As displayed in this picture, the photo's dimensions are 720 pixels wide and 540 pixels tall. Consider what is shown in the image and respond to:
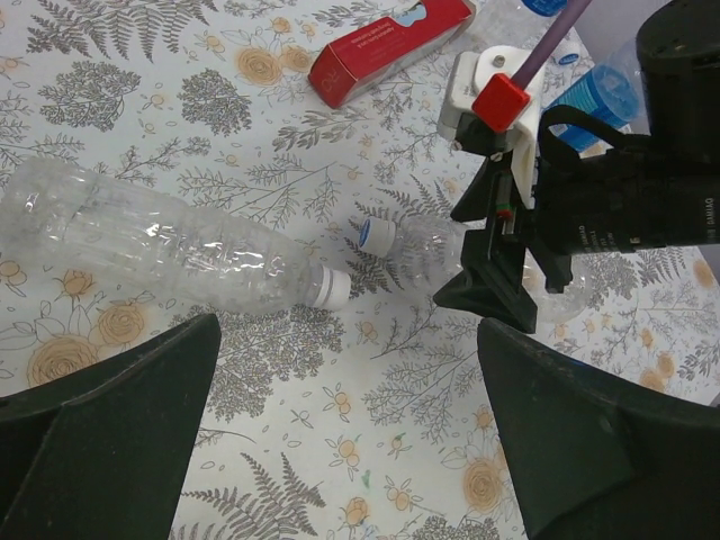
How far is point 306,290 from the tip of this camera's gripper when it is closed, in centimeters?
16.2

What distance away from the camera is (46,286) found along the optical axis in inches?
11.02

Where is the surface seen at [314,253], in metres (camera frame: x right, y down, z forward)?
(-0.030, -0.017, 0.364)

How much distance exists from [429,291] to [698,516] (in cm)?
34.2

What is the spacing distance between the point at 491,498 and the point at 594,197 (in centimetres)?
26.4

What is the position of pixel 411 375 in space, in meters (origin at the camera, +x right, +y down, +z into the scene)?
(0.050, 0.084, 0.369)

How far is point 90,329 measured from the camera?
0.930 ft

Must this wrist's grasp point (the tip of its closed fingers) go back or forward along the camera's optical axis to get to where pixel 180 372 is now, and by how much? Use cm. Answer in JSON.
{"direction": "back", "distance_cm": 3.0}

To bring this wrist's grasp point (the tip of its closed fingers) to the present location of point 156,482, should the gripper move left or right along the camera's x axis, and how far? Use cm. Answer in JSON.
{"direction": "left", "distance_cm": 4.5}

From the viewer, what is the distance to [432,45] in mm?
455

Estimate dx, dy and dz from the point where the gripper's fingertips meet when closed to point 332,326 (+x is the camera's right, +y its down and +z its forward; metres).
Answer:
(-0.014, 0.024, 0.202)

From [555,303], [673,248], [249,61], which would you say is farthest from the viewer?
[673,248]

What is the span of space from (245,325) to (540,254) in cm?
20.6

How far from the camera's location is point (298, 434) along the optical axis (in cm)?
31.8

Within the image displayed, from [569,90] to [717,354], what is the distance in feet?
1.297

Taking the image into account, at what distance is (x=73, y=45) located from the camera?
1.084 ft

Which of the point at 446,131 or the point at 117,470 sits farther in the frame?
the point at 446,131

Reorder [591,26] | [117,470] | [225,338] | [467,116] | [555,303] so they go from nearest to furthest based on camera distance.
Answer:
1. [117,470]
2. [467,116]
3. [225,338]
4. [555,303]
5. [591,26]

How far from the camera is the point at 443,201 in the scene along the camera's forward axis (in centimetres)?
43.6

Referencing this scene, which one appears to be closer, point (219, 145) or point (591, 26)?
point (219, 145)

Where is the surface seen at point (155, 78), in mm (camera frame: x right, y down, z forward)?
(-156, -157, 349)

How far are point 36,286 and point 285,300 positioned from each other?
0.158m

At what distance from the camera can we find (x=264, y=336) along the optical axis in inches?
12.91

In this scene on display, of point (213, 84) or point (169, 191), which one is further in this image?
point (213, 84)

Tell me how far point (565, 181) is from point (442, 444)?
0.751ft

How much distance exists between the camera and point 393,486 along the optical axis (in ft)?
1.101

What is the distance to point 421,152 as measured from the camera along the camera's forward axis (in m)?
0.442
